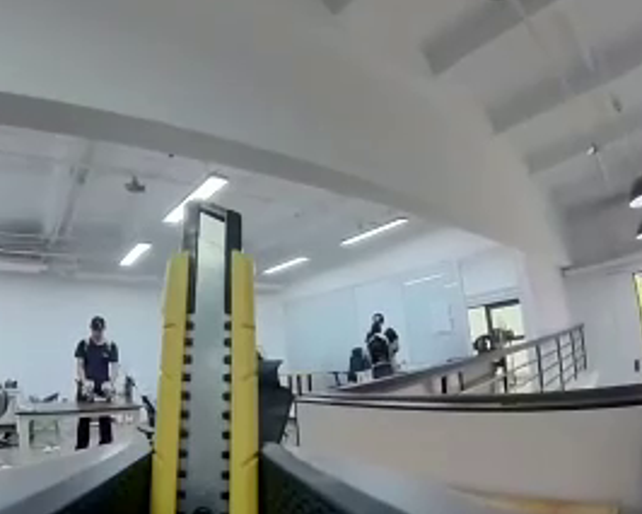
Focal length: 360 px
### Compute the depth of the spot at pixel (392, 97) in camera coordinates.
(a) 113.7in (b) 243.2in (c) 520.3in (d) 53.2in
a

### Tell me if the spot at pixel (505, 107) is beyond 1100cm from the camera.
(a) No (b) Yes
a

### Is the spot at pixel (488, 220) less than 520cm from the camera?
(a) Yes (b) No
a

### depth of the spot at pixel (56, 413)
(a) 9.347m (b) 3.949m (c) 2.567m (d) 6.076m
c

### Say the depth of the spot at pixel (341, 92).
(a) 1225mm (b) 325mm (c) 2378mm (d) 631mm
c

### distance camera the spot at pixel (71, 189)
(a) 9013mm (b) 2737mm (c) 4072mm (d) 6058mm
c

